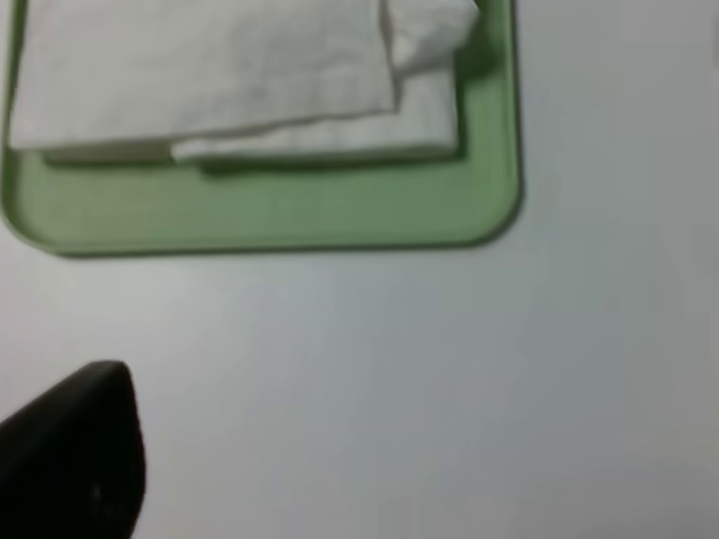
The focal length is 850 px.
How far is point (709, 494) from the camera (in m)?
0.405
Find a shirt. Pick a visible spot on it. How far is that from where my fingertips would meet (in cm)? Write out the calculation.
Where the fingertips would meet: at (469, 412), depth ≈ 12.4 cm
Shirt: at (229, 3), depth ≈ 43.8 cm
Forward = object depth − fingertip depth = 43.8 − 12.4 = 31.4 cm
Right of the fingertips ≈ -11.4 cm
Down from the fingertips ≈ -13.2 cm
Straight-line distance = √(forward² + right² + down²) = √(31.4² + (-11.4)² + (-13.2)²) = 35.9 cm
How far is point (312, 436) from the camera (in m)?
0.412
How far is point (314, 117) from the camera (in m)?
0.434
